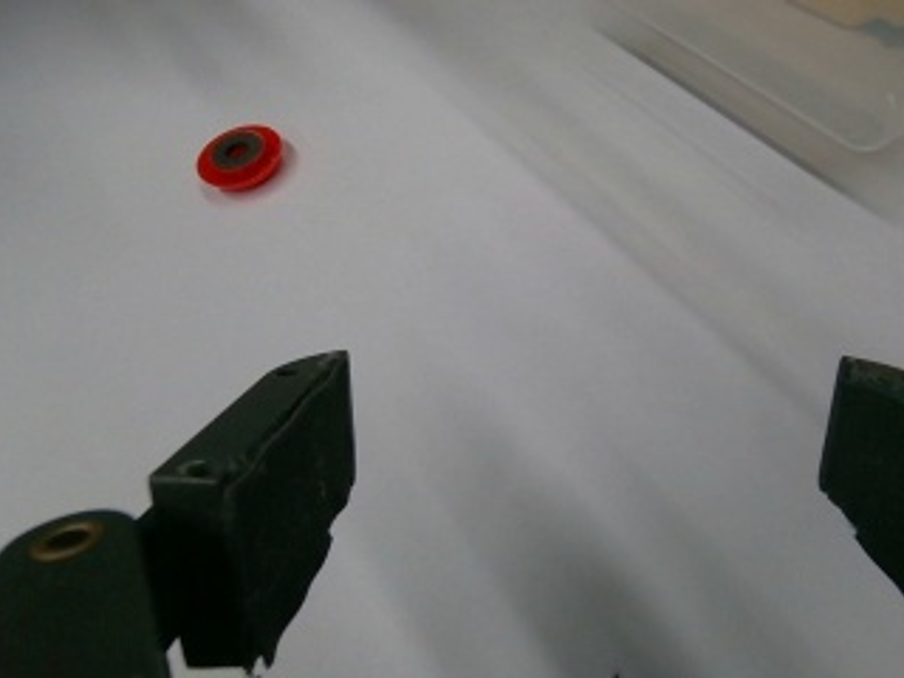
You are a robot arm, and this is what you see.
Operator: Check whether the width of the red disc is under 5cm. Return JSON.
Robot: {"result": true}
